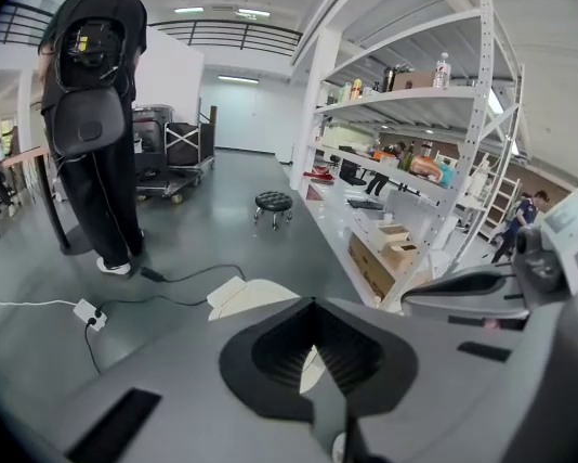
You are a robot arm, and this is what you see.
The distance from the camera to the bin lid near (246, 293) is 42.6 centimetres.
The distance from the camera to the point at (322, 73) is 145.3 centimetres.
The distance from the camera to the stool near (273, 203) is 133.5 centimetres.
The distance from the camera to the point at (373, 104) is 80.9 centimetres.
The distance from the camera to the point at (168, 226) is 121.8 centimetres.
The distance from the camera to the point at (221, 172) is 261.1 centimetres.
